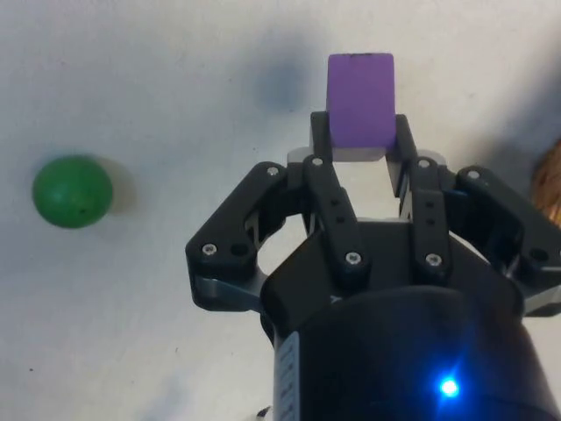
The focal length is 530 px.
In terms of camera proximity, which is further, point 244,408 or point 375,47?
point 244,408

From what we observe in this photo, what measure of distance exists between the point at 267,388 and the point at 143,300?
0.16m

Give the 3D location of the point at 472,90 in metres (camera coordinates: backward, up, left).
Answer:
(-0.310, 0.075, -0.110)

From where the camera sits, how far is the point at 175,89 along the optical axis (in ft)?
0.99

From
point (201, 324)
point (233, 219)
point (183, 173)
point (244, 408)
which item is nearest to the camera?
point (233, 219)

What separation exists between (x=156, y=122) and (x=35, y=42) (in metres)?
0.07

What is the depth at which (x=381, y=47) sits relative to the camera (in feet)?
0.95

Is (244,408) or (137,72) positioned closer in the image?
(137,72)

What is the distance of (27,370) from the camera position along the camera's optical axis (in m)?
0.48

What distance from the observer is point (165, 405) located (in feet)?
1.72

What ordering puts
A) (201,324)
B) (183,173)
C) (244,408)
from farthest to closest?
(244,408)
(201,324)
(183,173)

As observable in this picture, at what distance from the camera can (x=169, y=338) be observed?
455 mm

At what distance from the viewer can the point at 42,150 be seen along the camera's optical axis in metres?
0.33

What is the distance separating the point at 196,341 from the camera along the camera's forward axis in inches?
18.03

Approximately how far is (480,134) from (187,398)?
0.36 m

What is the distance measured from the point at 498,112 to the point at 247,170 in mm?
156

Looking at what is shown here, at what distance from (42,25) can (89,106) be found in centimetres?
4.9

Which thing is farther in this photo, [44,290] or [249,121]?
[44,290]

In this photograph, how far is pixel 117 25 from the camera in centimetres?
27.8

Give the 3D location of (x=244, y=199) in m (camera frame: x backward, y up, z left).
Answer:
(-0.175, 0.007, 0.012)

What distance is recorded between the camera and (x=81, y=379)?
48.8 cm

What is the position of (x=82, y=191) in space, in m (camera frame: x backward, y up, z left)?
(-0.303, 0.016, 0.113)

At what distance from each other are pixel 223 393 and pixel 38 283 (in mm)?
205
